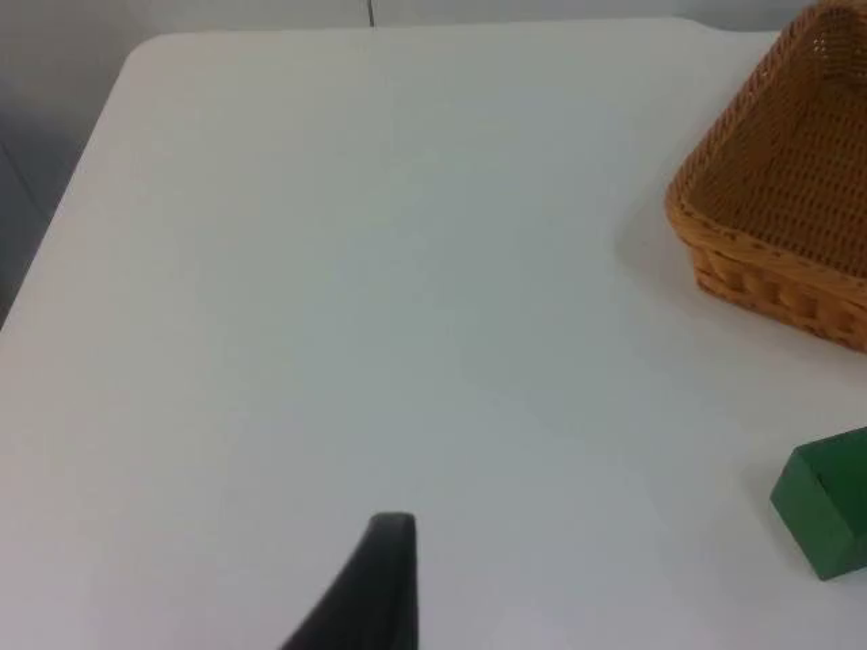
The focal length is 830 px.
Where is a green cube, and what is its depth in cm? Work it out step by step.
Location: (827, 500)
Endpoints: (818, 440), (818, 577)
Size in pixels = 577 - 440 = 137 px
True size: about 6.8 cm
Depth = focal length * true size / size in pixels = 830 * 6.8 / 137 = 41.2 cm
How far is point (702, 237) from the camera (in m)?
0.463
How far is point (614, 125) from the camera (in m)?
0.635
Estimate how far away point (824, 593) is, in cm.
39.8
